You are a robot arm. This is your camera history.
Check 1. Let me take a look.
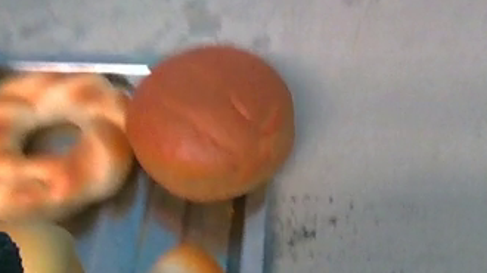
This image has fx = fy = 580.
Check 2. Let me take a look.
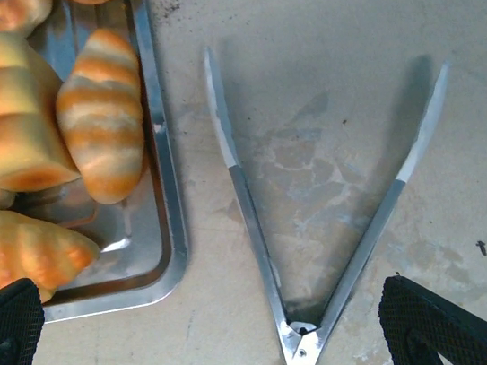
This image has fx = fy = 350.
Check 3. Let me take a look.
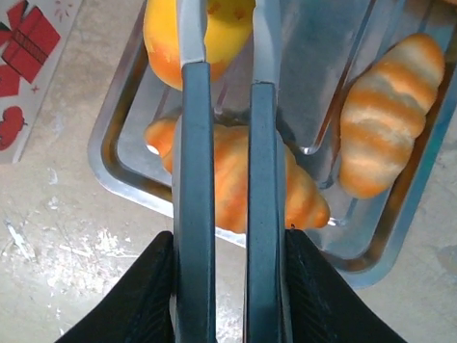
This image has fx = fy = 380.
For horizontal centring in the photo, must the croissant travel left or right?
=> Left.
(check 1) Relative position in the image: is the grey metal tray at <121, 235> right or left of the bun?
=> Left.
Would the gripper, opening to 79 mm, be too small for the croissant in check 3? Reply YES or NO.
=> NO.
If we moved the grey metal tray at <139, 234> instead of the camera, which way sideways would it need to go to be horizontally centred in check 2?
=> Right.
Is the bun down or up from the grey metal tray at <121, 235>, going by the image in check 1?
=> Up.
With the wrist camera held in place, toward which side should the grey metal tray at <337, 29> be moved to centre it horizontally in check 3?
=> Left.
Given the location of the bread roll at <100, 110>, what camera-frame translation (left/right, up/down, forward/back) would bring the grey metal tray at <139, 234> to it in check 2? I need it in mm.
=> Left by 23 mm / up by 87 mm / back by 20 mm.
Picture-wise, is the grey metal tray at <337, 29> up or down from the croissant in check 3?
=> Up.
